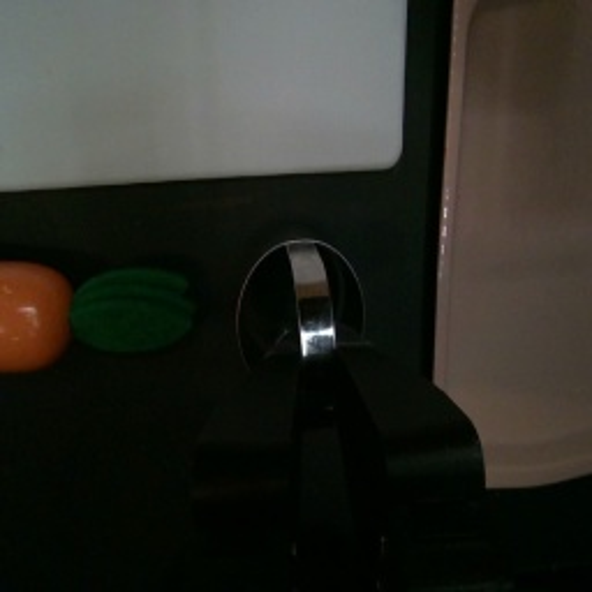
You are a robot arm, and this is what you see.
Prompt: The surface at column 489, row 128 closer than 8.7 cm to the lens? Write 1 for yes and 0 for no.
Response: 0

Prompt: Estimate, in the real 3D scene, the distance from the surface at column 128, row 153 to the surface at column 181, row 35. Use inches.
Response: Measured in 3D, the distance from the surface at column 128, row 153 to the surface at column 181, row 35 is 1.8 in.

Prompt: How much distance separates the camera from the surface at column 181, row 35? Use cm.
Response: The distance from the camera to the surface at column 181, row 35 is 15.8 cm.

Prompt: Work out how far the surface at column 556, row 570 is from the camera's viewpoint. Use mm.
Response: The estimated depth of the surface at column 556, row 570 from the camera is 252 mm.

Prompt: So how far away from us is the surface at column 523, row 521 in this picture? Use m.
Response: In this image, the depth of the surface at column 523, row 521 is roughly 0.241 m.

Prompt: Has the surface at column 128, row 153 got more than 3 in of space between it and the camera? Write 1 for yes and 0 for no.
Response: 1

